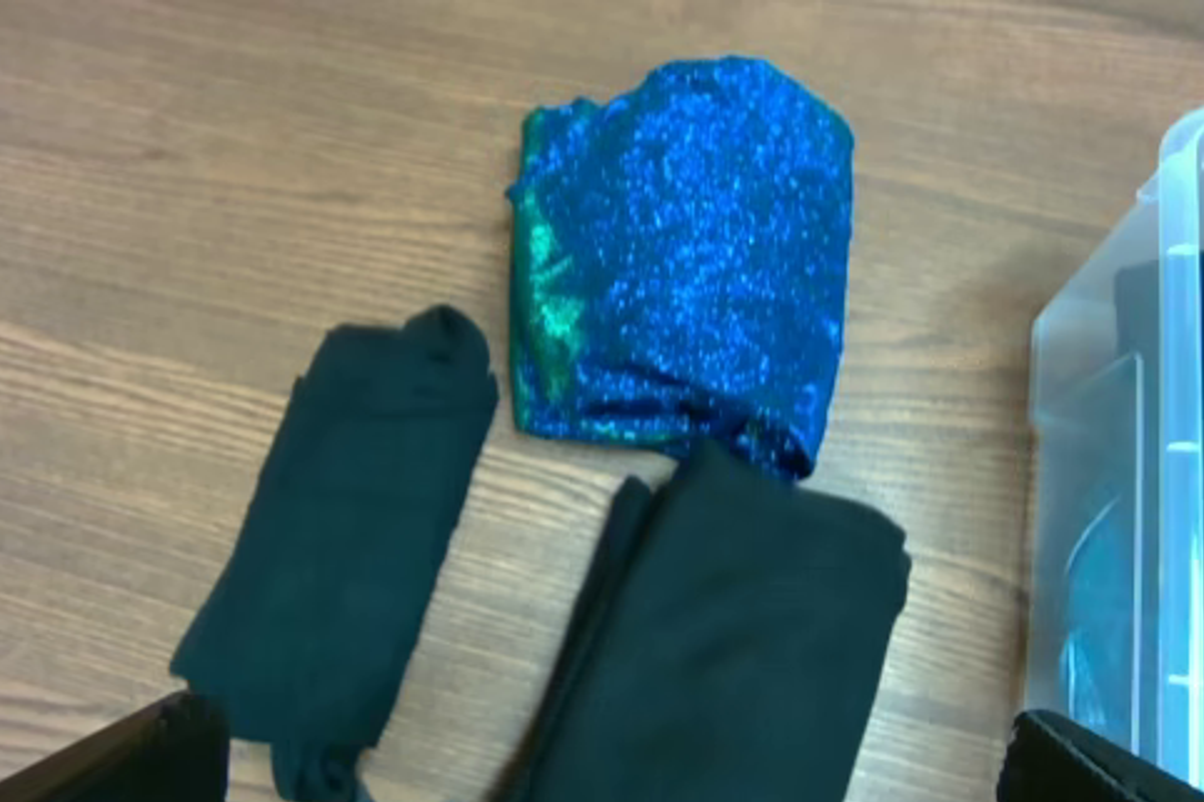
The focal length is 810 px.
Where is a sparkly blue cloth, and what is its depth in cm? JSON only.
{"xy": [685, 188], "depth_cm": 37.4}
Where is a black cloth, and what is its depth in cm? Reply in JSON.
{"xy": [673, 788], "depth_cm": 31.6}
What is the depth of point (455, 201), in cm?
45.1
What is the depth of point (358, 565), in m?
0.362
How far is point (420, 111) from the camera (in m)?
0.469
